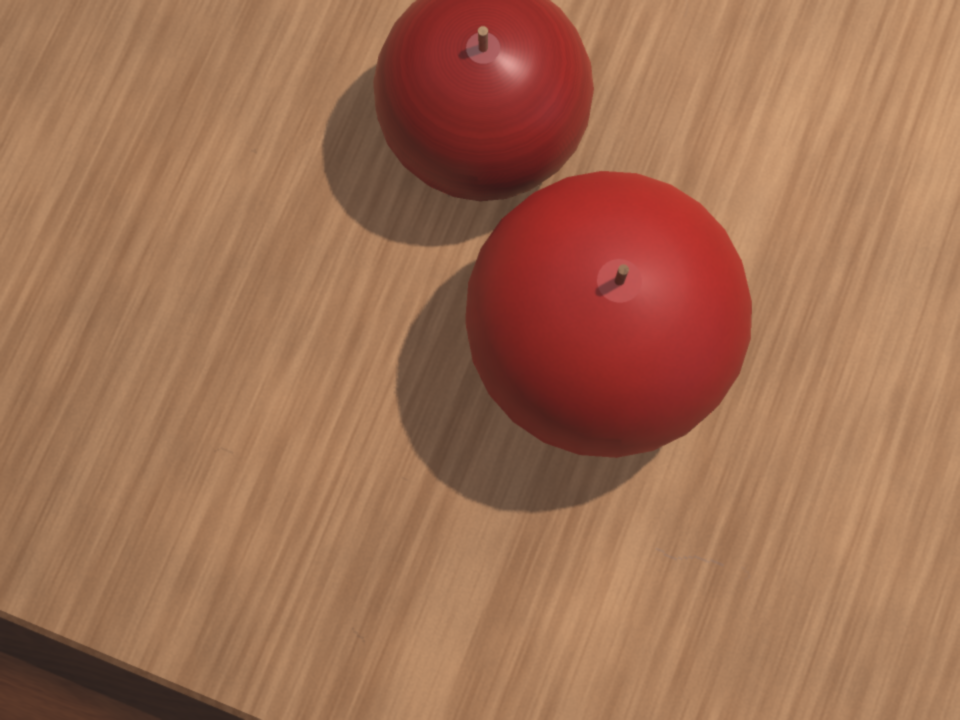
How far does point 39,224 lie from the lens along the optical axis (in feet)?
1.339

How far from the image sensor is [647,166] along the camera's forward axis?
41.1cm

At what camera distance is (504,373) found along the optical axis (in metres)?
0.346

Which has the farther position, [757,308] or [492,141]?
[757,308]

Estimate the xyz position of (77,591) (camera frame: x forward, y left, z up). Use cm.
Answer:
(38.6, 11.3, -6.5)

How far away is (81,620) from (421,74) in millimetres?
178

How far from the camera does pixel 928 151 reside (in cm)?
41.1

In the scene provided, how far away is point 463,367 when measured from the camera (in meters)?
0.399

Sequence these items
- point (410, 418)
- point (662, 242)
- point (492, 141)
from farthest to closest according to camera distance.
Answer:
point (410, 418) → point (492, 141) → point (662, 242)

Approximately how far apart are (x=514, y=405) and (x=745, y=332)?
6.2 centimetres

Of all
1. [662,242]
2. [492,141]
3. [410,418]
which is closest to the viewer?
[662,242]

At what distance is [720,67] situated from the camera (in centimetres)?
41.7

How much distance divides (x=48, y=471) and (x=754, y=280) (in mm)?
212

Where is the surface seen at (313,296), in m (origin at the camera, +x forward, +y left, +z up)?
(0.403, 0.049, 0.019)

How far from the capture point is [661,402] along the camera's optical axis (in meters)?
0.338

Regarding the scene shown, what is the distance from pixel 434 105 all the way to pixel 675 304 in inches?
3.32

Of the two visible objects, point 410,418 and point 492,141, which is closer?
point 492,141

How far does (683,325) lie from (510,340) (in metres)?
0.043

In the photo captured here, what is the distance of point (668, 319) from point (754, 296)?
0.261ft

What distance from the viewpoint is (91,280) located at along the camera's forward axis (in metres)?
0.405

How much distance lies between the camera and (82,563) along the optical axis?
0.388 meters

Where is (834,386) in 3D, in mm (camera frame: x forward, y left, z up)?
(397, -102, -8)
